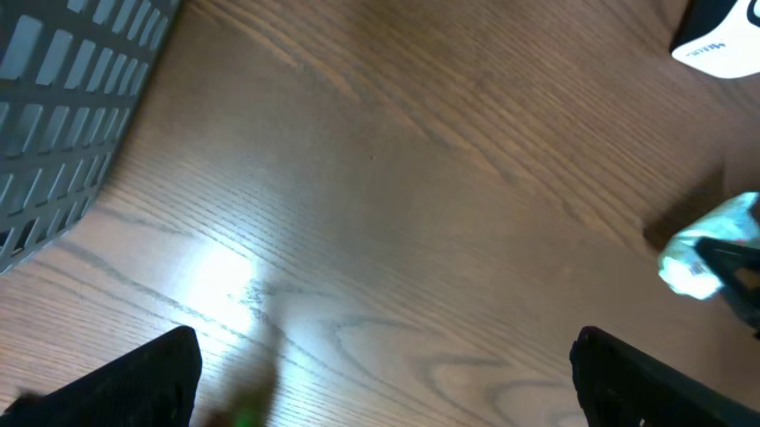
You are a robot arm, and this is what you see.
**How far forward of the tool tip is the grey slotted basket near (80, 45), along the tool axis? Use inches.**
5.4

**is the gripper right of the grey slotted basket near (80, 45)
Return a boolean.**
True

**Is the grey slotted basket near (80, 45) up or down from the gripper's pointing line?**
up

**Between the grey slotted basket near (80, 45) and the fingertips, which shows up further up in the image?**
The grey slotted basket near (80, 45)

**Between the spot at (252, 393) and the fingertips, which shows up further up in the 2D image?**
The fingertips

